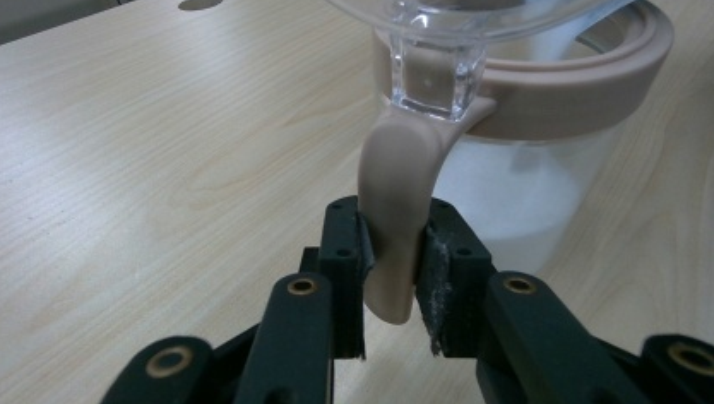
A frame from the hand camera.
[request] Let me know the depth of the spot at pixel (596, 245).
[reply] 15.9 centimetres
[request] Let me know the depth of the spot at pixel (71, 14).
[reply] 117.9 centimetres
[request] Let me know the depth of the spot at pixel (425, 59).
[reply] 6.1 centimetres
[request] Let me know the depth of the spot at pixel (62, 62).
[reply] 31.8 centimetres
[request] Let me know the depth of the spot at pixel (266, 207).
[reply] 18.5 centimetres
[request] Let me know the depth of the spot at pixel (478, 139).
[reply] 7.8 centimetres
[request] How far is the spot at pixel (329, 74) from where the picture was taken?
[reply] 27.5 centimetres
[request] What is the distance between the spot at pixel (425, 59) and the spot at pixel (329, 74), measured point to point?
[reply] 22.8 centimetres
